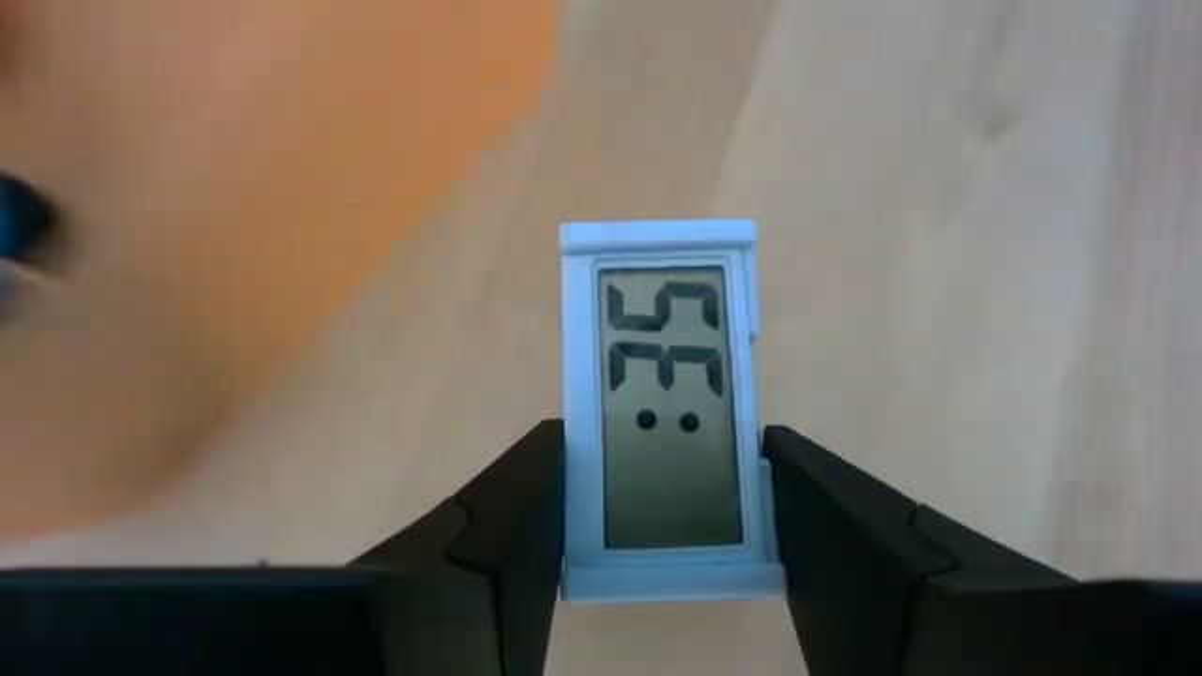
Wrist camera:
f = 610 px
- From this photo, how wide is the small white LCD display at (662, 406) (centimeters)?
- 3.2 centimeters
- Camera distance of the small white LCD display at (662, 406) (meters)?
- 0.103 meters
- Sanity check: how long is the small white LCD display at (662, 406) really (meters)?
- 0.063 meters
